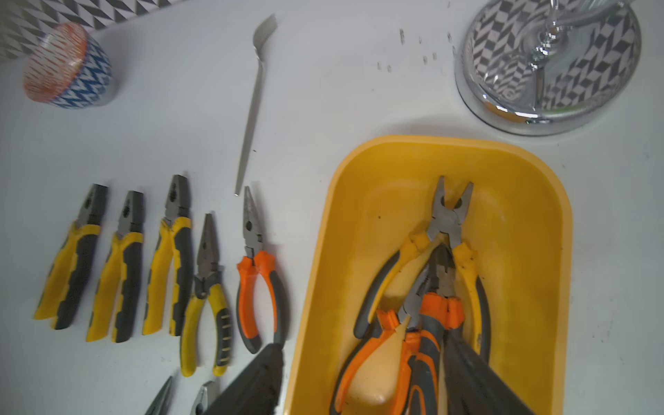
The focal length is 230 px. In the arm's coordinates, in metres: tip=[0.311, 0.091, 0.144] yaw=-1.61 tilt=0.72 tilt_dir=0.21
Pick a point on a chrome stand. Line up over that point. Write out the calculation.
Chrome stand: pixel (545, 107)
Spot straight below the gripper: (379, 310)
Offset right in the image ≈ 0.152 m
Offset up in the image ≈ 0.165 m
Image right, in the arm's axes = (cos(yaw), sin(yaw)) = (cos(-1.61), sin(-1.61)) = (-0.039, -0.999)
Image up, in the arm's axes = (-sin(yaw), cos(yaw)) = (0.999, -0.039)
Move = offset right * image right + offset up * image up = 0.152 * (-0.039, -0.999) + 0.165 * (0.999, -0.039) = (0.159, -0.158) m
Target = tip + move = (0.311, 0.091) + (0.159, -0.158) = (0.470, -0.067) m
Length of the move = sqrt(0.159^2 + (-0.158)^2) = 0.224 m
Lined up before the move (within 0.02 m)? 0.224 >= 0.02, so no
